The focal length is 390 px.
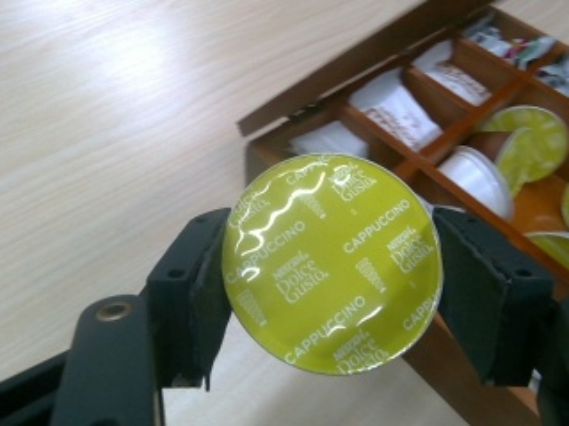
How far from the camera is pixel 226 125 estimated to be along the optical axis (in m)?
0.284

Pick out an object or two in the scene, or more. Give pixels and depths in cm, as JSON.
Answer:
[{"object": "round yellow-green foil-topped coffee capsule", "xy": [331, 263], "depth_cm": 8.0}]

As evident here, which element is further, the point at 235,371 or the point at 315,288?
the point at 235,371

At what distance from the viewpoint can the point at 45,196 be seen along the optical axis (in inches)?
9.31

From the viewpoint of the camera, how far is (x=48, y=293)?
0.670 ft

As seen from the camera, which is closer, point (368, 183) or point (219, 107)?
point (368, 183)

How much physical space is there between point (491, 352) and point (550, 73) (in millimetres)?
284

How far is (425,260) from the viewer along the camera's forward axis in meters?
0.082

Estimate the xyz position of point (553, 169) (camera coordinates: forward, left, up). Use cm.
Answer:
(27.4, -19.7, 3.2)

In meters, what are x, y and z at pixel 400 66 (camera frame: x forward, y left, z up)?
(0.255, -0.078, 0.098)

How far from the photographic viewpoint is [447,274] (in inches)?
3.31

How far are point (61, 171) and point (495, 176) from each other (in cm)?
26.0

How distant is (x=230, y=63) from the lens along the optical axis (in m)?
0.325

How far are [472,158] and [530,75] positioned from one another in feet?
0.340

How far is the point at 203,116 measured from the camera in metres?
0.287

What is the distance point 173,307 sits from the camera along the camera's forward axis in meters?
0.067

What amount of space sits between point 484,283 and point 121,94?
11.43 inches

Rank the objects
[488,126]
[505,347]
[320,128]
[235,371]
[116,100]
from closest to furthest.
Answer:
1. [505,347]
2. [235,371]
3. [320,128]
4. [488,126]
5. [116,100]
